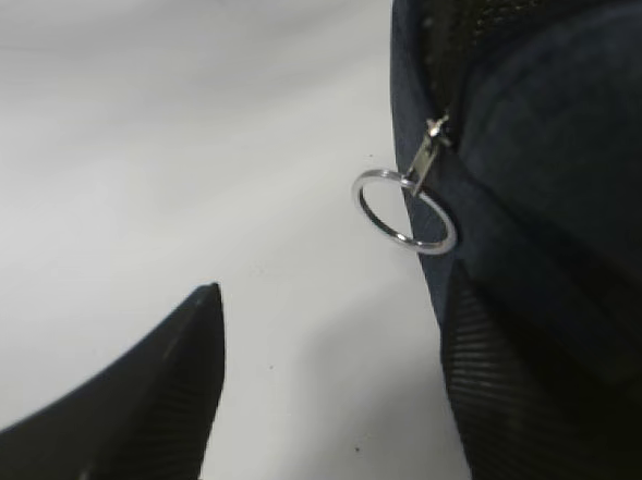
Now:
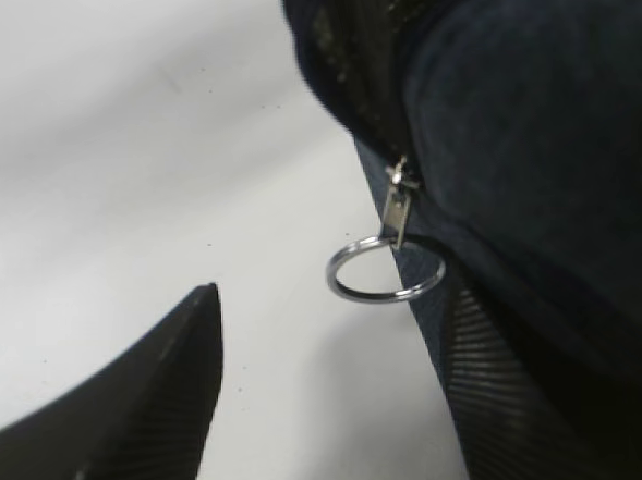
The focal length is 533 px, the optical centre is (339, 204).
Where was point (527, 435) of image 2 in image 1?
on the gripper
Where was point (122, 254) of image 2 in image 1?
[145, 171]
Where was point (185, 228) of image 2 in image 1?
[206, 156]
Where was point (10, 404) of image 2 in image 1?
[31, 289]
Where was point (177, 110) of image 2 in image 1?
[207, 44]
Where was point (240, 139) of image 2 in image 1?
[265, 82]
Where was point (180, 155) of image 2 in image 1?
[207, 87]
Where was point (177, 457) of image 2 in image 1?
on the gripper
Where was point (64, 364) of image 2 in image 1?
[84, 261]
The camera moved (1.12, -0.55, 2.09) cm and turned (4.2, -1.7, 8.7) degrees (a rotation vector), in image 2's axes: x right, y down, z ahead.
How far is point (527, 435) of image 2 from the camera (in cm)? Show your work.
In image 1: it moves with the camera, so can't triangulate
Depth ≈ 7.9 cm
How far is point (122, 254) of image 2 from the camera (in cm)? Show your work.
In image 1: (145, 171)
Lens distortion: small
Without the rotation = (145, 171) rotated by (-4.2, 1.7, -8.7) degrees = (163, 238)
Parallax in x = 163 - 122 = 41 px
Pixels from centre = 163 - 339 = -176 px
Depth = (focal length * move right - pixels from centre * move ahead) / parallax = (533 * 1.12 - (-176) * 2.09) / 41 = (596.96 - (-367.84)) / 41 = 964.8 / 41 = 23.5 cm
